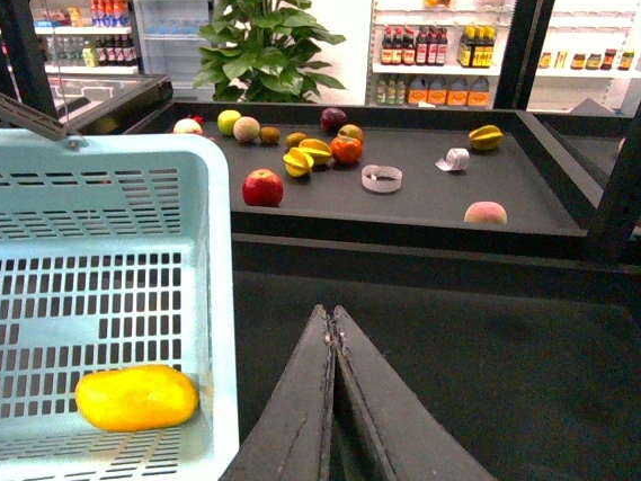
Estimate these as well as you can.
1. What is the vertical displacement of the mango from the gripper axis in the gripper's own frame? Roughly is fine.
Down 306 mm.
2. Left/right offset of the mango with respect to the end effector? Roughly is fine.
Left 151 mm.
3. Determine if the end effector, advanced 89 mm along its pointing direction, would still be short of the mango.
Yep.
